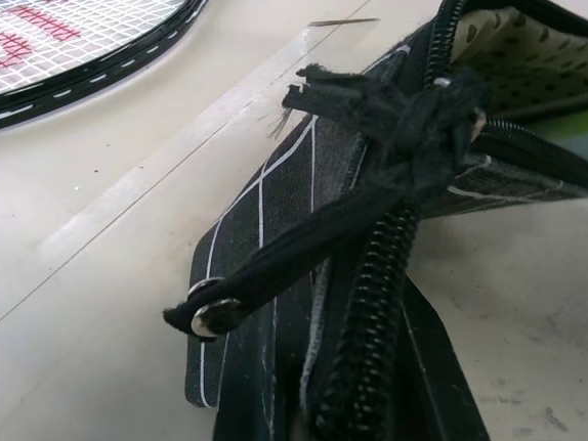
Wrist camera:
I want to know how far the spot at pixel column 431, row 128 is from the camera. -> about 58 millimetres
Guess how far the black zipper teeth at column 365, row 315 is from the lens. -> about 55 millimetres
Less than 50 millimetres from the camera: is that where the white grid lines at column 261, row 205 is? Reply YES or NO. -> NO
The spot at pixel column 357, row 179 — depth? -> about 66 millimetres
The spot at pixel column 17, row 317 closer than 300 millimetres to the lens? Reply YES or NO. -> YES
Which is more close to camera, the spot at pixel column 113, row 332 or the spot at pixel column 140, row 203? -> the spot at pixel column 113, row 332
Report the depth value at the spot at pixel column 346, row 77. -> about 71 millimetres
